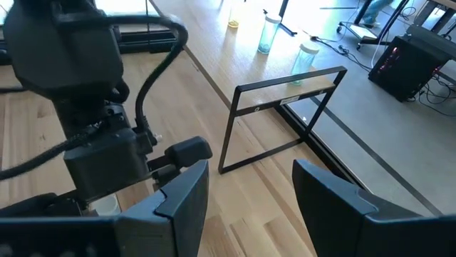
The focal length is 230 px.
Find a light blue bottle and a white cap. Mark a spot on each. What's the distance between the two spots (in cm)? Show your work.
Light blue bottle: at (273, 21), depth ≈ 37.2 cm
White cap: at (308, 46), depth ≈ 32.2 cm
Offset across the image ≈ 7.2 cm
Depth offset = 37.2 − 32.2 = 5.0 cm
Total distance = √(offset across the image² + depth offset²) = √(7.2² + 5.0²) = 8.8 cm
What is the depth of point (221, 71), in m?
0.346
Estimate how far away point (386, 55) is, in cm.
237.9
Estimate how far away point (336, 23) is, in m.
3.593
